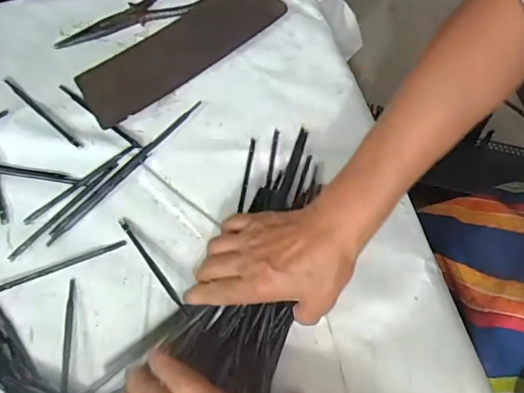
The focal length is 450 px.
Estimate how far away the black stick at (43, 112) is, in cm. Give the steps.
Edges: (5, 78), (82, 147)
Actual span ≈ 11.4 cm
Apparent span = sqrt((82 - 5)^2 + (147 - 78)^2) = 103 px
Depth = focal length * actual span / apparent span = 450 * 11.4 / 103 = 49.8 cm
